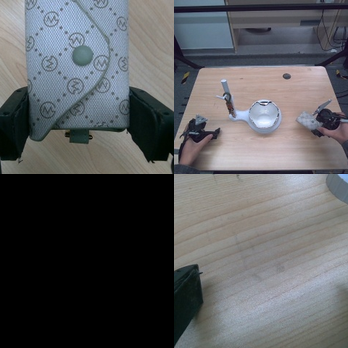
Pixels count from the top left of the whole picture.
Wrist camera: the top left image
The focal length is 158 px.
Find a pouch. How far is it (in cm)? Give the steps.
Location: (76, 54)
Edge pixels: (28, 70), (128, 69)
Apparent size = √((128 − 28)² + (70 − 69)²) = 100 px
True size ≈ 5.4 cm
Depth = focal length × true size ÷ apparent size = 158 × 5.4 ÷ 100 = 8.5 cm
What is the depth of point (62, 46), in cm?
8.0
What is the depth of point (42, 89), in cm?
8.3
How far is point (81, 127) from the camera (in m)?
0.08
